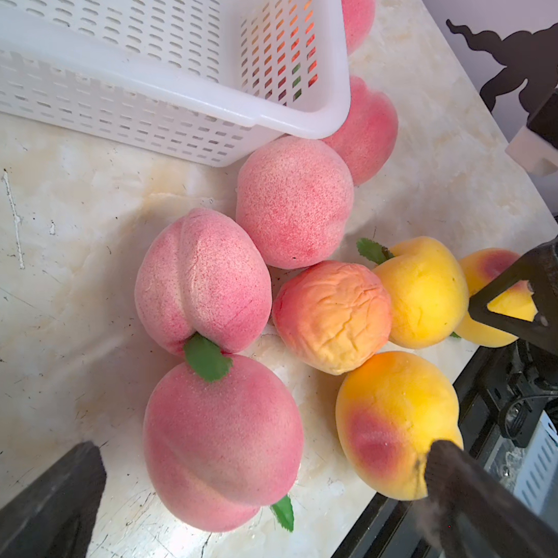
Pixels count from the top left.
Q: Suppose the green leaf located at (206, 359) gets packed so it sits right over the fuzzy pink round peach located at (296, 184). In the photo, does the green leaf move right or left?
A: right
Q: Suppose this photo were printed on window glass so it reads correctly from indoors. Seen from outdoors, is the green leaf to the left or right of the fuzzy pink round peach?
A: right
